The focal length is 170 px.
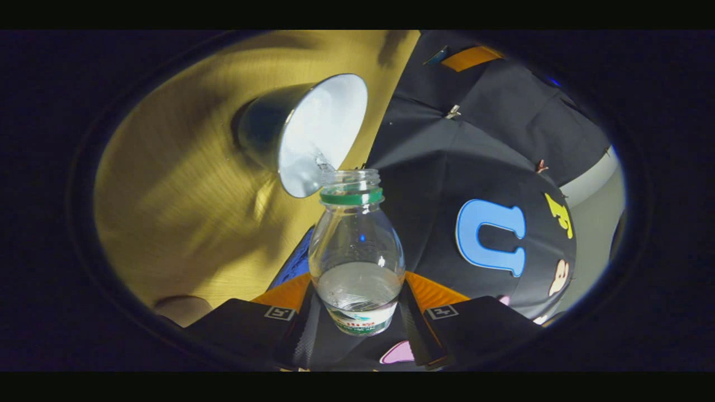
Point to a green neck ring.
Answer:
[352, 200]

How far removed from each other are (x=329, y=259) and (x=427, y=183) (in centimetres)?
53.6

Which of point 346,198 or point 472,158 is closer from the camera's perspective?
point 346,198

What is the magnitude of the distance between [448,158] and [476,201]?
0.200 metres

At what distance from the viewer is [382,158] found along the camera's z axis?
2.029ft

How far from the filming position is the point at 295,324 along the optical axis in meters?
0.061

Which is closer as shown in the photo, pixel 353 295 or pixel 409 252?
pixel 353 295

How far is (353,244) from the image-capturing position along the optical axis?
0.093 meters

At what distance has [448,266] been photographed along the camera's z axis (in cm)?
38.4

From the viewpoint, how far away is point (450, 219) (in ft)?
1.616

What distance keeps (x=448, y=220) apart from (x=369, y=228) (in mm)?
489

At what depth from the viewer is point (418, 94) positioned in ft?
1.507

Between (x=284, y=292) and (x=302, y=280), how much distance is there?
0.024 m

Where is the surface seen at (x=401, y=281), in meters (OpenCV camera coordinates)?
(0.031, 0.053, 0.107)

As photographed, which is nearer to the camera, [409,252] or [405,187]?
[409,252]

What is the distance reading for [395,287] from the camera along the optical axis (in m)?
0.101

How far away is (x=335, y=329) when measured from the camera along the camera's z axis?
30.8cm

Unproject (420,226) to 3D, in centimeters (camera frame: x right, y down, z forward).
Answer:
(19.1, 4.2, 49.4)
